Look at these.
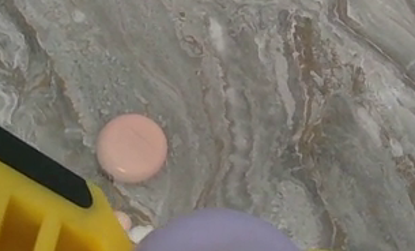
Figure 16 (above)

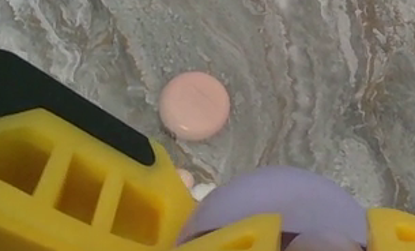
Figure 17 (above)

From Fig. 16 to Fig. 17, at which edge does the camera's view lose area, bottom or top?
Top
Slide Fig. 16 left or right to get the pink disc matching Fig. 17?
Right
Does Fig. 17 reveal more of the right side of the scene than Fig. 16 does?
No
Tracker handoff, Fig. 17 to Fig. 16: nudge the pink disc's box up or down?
Down
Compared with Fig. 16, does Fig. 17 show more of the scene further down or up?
Down
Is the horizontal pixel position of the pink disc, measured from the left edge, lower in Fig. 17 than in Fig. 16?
No
